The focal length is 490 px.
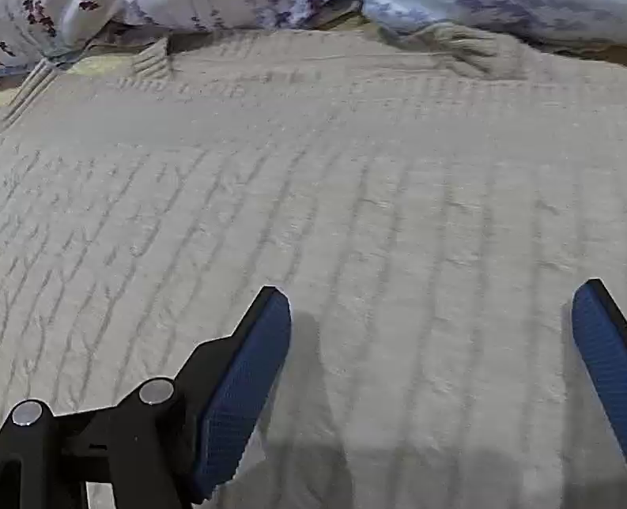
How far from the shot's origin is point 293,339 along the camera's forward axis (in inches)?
5.29

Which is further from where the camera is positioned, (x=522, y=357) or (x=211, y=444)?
(x=522, y=357)

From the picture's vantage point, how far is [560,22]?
0.539 ft

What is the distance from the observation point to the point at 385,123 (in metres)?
0.183

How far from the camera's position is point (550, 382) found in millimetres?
108

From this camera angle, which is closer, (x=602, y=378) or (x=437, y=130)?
(x=602, y=378)

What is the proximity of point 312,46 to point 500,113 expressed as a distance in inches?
4.22

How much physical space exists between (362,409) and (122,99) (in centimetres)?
21.1

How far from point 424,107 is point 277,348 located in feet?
0.390

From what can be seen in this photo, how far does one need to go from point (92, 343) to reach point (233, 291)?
0.053 metres

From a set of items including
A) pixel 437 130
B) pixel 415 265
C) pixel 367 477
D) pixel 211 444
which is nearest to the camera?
pixel 211 444

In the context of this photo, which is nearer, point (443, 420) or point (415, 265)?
point (443, 420)

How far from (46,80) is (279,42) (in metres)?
0.176

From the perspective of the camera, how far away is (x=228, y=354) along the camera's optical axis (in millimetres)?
95

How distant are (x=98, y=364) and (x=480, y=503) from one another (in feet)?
0.376

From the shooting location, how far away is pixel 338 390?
0.404 ft

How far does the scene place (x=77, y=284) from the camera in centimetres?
16.4

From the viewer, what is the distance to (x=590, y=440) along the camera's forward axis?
97mm

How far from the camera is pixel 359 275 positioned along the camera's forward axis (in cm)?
14.2

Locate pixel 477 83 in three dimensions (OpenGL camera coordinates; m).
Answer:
(0.066, 0.070, -0.183)

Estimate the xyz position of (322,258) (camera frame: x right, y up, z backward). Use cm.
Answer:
(0.3, -0.1, -14.8)

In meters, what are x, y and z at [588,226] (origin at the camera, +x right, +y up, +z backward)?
(0.082, 0.006, -0.131)

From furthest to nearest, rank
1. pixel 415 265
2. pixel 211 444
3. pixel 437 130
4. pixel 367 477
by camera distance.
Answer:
pixel 437 130 → pixel 415 265 → pixel 367 477 → pixel 211 444
